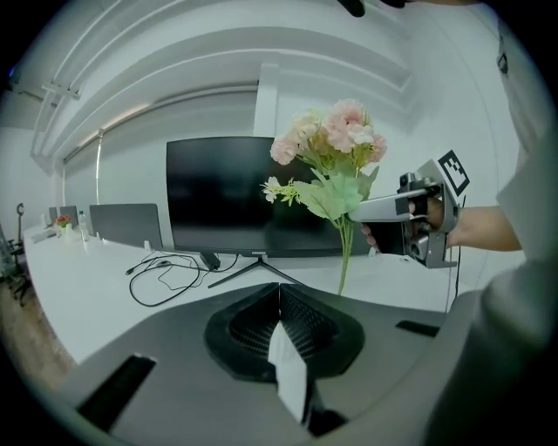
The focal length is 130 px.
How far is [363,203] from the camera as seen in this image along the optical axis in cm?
14.2

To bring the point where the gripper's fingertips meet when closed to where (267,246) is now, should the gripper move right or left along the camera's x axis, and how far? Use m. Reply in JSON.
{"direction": "left", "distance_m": 0.048}

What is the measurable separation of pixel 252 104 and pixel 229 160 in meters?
0.65

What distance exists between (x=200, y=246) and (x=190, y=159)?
0.919 ft

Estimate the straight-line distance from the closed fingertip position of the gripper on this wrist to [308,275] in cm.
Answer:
40.9

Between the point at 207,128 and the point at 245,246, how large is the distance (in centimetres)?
79.1

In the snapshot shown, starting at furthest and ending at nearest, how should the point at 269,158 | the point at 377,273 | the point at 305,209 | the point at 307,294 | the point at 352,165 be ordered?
the point at 377,273 → the point at 305,209 → the point at 269,158 → the point at 352,165 → the point at 307,294

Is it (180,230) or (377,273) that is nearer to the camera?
(180,230)

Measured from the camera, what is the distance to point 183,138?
2.176ft

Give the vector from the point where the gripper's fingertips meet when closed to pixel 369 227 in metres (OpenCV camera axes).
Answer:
(0.125, -0.044, 0.063)

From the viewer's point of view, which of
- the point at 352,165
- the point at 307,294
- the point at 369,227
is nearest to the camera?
the point at 307,294

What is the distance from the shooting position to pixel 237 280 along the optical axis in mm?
431

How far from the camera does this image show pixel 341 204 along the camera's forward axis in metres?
0.15

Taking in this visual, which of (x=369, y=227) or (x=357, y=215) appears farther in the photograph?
(x=369, y=227)

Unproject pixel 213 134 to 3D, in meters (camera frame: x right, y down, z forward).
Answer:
(-0.409, -0.540, 0.675)

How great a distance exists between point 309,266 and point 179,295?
0.49m

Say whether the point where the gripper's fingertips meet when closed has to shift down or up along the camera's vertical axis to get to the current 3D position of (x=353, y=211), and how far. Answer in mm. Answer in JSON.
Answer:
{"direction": "up", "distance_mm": 67}

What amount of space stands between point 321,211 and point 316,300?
10.9 centimetres

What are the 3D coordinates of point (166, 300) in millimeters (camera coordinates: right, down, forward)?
(-329, 233, 280)

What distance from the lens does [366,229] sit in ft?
0.57

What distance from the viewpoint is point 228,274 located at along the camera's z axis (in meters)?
0.46

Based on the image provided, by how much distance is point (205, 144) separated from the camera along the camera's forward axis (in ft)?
1.05

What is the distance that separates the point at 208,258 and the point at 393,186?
1054mm

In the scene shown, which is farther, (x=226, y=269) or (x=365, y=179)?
(x=226, y=269)

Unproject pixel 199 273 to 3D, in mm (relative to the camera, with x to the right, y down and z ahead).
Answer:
(-301, 193, 432)

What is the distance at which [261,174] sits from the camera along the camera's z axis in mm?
360

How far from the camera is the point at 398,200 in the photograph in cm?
11.6
